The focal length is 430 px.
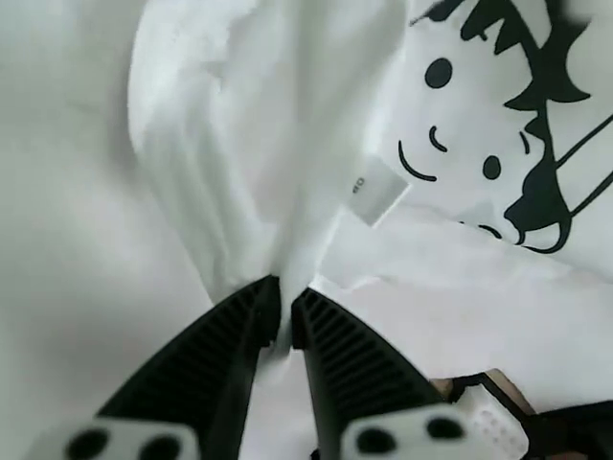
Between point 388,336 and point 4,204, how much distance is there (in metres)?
0.20

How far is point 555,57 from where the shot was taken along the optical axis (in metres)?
0.16

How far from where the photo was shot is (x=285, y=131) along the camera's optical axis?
0.16 metres

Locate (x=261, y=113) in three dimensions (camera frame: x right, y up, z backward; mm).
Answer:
(-16, 43, -158)

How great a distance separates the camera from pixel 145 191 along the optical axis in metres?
0.19

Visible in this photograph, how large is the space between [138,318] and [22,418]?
11.1 centimetres

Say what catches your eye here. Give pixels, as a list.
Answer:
- white shirt [250, 163]

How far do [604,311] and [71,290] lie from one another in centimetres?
27.7

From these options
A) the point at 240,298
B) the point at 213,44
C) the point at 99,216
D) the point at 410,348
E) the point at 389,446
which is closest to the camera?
the point at 389,446

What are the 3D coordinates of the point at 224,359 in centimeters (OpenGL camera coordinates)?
(-1.8, -2.9, -9.7)

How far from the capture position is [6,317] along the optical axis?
0.22 m

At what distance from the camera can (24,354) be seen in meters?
0.23

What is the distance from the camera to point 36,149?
179 millimetres

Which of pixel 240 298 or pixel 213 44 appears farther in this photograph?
pixel 213 44

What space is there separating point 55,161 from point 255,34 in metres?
0.10

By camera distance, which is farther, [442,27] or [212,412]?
[442,27]

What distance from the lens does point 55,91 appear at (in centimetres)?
16.8

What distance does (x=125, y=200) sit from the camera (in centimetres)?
19.2
